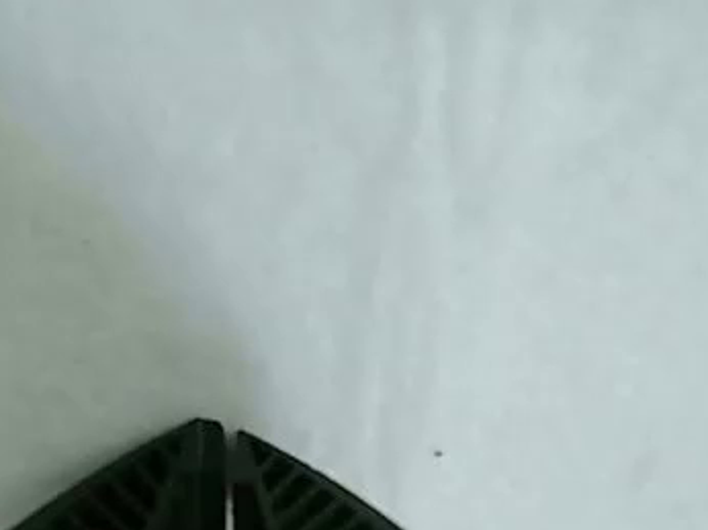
Could you estimate how far the surface at column 187, row 422 is from the camera? I need it in cm. Return JSON.
Answer:
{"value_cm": 12.9}
Judging from the image, how far is the surface at column 183, row 5 from the surface at column 303, row 56? I need it in cm. Return JSON.
Answer:
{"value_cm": 1.6}
Distance between the surface at column 359, row 424 and the surface at column 174, row 187 please
I need it in cm. Return JSON.
Answer:
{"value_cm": 4.2}
Is the surface at column 303, row 56 or is the surface at column 670, row 404 the farther one from the camera? Return JSON.
Answer:
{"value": "surface at column 670, row 404"}
Let me check the distance from the surface at column 187, row 422 to the surface at column 537, row 9. I need it in cm. Return JSON.
Answer:
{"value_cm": 7.1}
Tell me the distance between the camera and the surface at column 174, row 187. I need it in cm. Return JSON.
Answer:
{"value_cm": 12.0}
distance camera the surface at column 537, row 9
I need it in cm. Return JSON.
Answer:
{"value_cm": 12.1}
